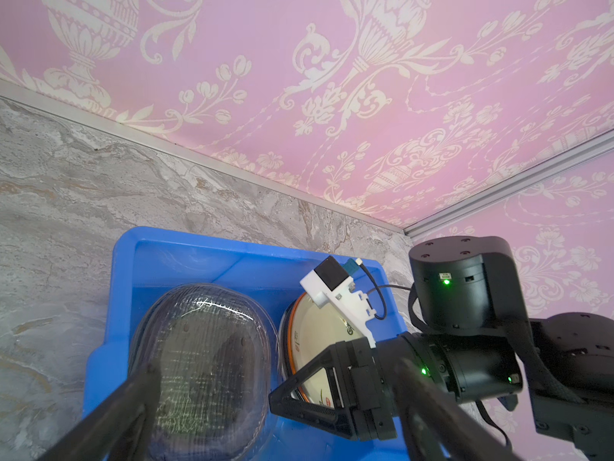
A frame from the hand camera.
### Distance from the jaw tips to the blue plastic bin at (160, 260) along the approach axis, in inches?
4.9 inches

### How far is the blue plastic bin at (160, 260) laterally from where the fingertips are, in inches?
4.0 inches to the left

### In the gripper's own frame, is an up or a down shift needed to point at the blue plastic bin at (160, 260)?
down

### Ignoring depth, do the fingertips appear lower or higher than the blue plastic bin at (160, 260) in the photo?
lower

